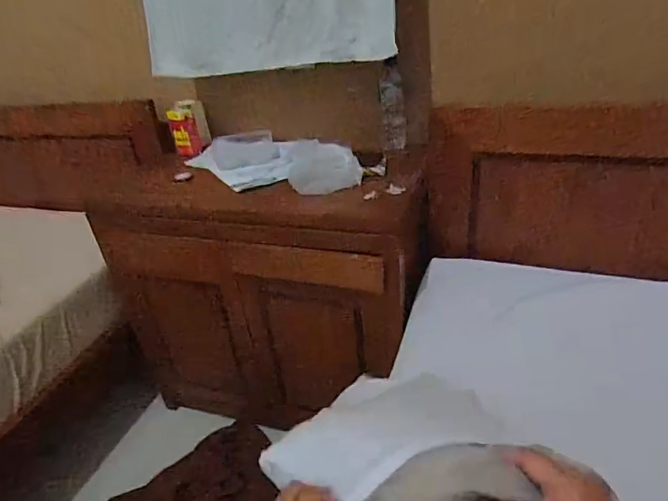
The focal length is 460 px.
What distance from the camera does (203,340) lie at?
130.0 cm

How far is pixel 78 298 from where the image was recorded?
1.194 metres

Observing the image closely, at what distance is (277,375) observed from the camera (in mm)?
1176

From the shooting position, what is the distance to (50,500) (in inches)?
46.45

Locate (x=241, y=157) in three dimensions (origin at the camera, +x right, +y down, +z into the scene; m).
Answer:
(-0.244, -0.244, 1.200)

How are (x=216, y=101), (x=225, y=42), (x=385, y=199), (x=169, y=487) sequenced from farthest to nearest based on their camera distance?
(x=216, y=101)
(x=169, y=487)
(x=225, y=42)
(x=385, y=199)

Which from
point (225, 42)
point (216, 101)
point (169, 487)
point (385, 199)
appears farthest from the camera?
point (216, 101)

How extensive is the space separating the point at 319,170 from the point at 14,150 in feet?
3.184

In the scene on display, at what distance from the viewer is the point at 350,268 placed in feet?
3.145

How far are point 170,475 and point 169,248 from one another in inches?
23.21

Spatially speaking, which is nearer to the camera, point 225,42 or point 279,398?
point 225,42

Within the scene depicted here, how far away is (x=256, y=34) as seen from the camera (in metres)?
1.023

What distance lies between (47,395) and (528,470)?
121.3cm

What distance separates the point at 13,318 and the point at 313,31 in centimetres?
106.9

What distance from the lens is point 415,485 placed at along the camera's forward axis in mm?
363

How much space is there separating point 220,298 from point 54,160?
736 millimetres

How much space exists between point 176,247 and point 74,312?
33.2 centimetres

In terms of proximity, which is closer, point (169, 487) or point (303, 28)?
point (303, 28)

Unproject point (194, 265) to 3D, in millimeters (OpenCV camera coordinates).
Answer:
(-352, 37, 1149)

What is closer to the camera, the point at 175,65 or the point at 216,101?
the point at 175,65

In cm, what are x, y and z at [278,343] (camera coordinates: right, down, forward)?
(-13.8, 23.3, 113.5)

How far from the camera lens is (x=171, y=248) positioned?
115.0 centimetres

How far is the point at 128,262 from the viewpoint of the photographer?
1.235 metres
